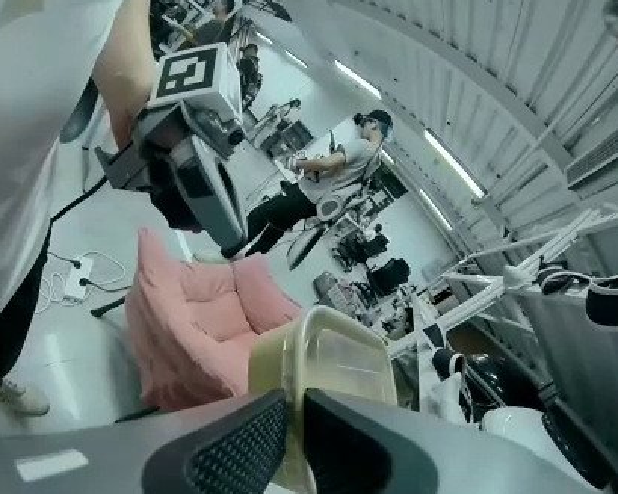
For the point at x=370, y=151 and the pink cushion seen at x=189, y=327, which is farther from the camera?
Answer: the point at x=370, y=151
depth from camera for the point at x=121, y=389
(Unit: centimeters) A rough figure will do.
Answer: 66 cm
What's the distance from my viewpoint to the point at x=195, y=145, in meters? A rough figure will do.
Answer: 0.18 m
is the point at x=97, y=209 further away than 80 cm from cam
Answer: yes
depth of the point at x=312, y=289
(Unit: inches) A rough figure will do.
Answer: 120 in
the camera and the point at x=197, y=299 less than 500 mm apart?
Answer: no
